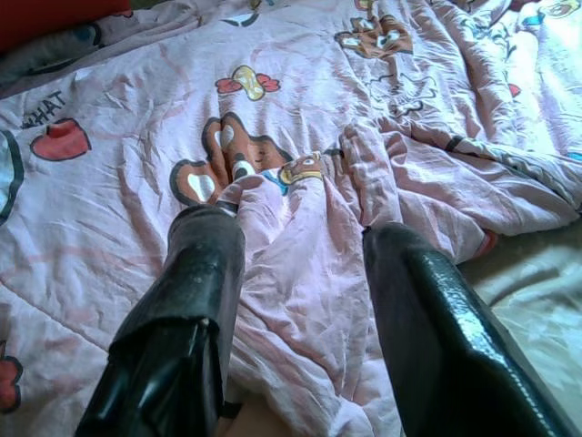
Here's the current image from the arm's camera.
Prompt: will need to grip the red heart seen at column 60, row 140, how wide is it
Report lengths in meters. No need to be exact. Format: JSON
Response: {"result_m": 0.06}

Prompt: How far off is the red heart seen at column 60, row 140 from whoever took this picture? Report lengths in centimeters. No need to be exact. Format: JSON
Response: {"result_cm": 45}

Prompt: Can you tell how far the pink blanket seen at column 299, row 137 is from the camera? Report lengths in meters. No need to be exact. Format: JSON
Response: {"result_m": 0.51}

